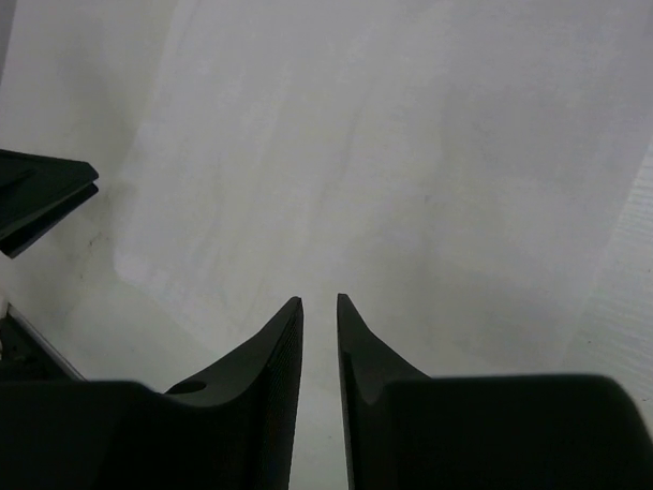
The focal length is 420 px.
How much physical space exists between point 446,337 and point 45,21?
52.8 cm

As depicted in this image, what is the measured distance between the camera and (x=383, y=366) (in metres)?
0.085

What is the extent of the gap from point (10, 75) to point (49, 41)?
0.322 ft

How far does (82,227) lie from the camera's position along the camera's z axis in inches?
15.34

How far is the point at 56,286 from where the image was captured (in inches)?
16.16

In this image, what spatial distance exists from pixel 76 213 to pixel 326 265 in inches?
11.20

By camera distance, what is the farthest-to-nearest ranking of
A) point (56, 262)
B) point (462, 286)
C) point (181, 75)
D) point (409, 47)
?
1. point (56, 262)
2. point (181, 75)
3. point (409, 47)
4. point (462, 286)

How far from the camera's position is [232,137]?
0.288m

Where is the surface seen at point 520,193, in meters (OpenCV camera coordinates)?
(0.087, -0.023, 0.186)

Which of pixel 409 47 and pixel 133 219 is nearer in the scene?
pixel 409 47

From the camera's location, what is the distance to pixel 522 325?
0.183 m

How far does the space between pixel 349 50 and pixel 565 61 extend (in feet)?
0.373

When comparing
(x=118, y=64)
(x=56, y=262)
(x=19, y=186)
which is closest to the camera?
(x=19, y=186)

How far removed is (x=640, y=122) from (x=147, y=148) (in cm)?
32.2

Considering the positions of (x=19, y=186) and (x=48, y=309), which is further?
(x=48, y=309)

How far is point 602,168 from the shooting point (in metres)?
0.170

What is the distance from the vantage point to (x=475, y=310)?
0.194 metres

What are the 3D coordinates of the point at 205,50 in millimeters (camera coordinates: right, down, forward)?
(-89, -142, 309)

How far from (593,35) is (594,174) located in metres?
0.059

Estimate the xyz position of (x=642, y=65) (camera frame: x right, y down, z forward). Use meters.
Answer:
(0.126, -0.071, 0.165)

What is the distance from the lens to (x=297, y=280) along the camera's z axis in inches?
9.85

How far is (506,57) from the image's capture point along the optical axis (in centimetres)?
19.3

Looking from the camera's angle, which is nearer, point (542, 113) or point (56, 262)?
point (542, 113)
